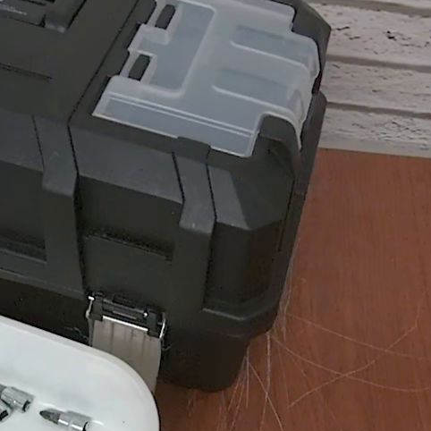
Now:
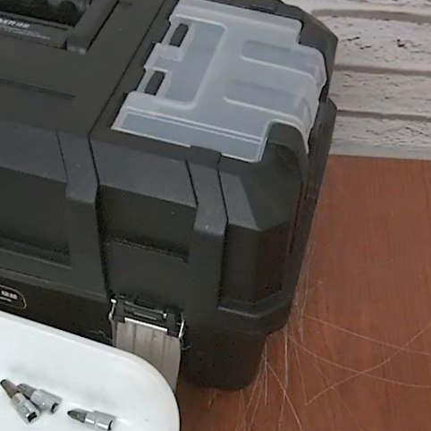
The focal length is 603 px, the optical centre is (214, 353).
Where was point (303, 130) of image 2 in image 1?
[296, 125]
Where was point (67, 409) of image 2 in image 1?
[39, 409]
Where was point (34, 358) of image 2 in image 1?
[5, 355]
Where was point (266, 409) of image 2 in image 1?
[247, 411]
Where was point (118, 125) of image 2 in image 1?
[99, 112]
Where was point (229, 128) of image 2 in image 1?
[218, 119]
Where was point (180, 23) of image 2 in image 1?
[166, 4]
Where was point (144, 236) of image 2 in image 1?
[125, 231]
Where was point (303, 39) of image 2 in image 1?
[296, 27]
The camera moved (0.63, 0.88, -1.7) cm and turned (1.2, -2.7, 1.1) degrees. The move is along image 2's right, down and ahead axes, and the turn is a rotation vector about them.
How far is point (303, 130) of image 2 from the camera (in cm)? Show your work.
Match in image 1: (296, 125)
Lens distortion: small, but non-square pixels can throw off triangulation
Depth by eye ≈ 32.8 cm
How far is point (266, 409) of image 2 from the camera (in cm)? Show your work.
Match in image 1: (247, 411)
Lens distortion: small, but non-square pixels can throw off triangulation
Depth by eye ≈ 43.6 cm
